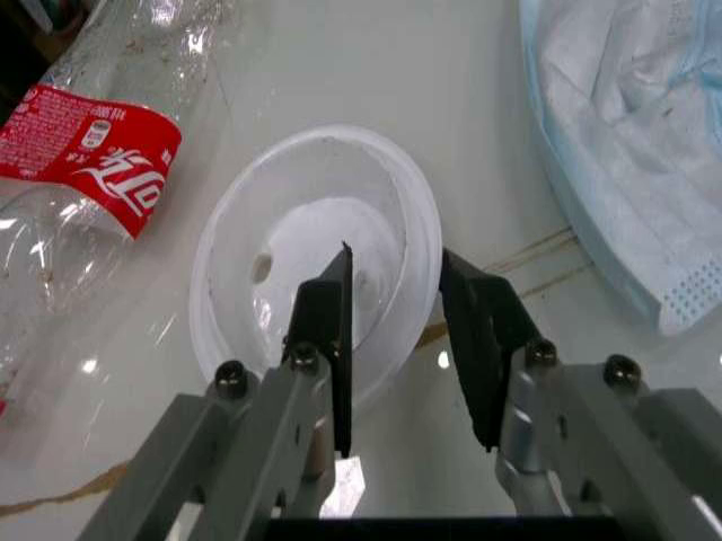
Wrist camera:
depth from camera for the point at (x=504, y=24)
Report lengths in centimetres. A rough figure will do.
18 centimetres, roughly.
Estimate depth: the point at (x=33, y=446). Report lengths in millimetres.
The camera is 149 millimetres from the point at (x=33, y=446).
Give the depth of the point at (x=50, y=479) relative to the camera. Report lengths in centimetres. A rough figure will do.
Maybe 14 centimetres.
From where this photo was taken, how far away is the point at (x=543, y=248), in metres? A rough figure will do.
It's roughly 0.13 metres from the lens.
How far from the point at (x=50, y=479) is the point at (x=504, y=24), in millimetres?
Just about 248 millimetres.
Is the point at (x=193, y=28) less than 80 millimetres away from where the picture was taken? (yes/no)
no
